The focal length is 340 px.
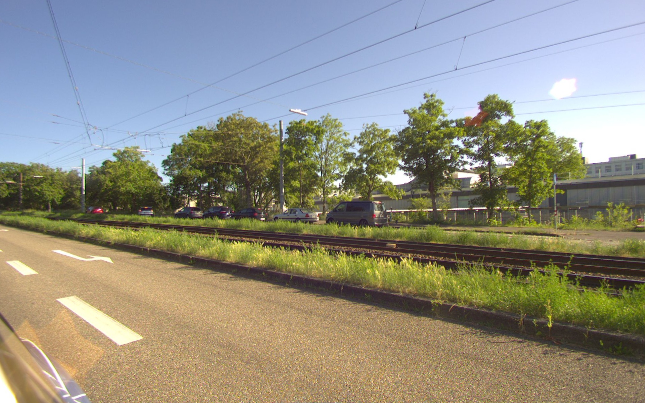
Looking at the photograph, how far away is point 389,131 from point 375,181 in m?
5.57

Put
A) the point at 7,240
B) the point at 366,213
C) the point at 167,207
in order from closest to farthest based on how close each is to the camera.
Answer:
1. the point at 7,240
2. the point at 366,213
3. the point at 167,207

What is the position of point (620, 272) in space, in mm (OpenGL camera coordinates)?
(6560, -1513, -7254)

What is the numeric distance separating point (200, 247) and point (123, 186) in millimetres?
64136

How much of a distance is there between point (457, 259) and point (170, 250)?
8.26 metres

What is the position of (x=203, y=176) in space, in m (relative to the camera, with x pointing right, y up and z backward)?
(-16.81, 3.46, -49.47)

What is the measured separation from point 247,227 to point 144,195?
51335 mm

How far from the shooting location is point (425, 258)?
9124 mm

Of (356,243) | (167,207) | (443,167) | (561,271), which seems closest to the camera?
(561,271)

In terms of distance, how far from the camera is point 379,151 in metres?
33.6

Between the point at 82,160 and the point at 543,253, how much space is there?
79.9 meters

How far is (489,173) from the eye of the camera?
2641 centimetres

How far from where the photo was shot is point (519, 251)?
10.5 meters

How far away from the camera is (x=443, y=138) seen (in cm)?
2479

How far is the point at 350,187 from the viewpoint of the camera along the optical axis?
34.1m

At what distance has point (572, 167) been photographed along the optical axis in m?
76.6

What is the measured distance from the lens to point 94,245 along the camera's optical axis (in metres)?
13.4

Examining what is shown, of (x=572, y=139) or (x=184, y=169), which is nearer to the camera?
(x=184, y=169)

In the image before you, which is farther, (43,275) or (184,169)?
(184,169)

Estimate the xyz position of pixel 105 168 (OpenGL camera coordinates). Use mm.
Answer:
(-47273, 6868, -74664)

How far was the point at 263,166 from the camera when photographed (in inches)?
1803

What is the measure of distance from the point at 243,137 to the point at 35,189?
224ft
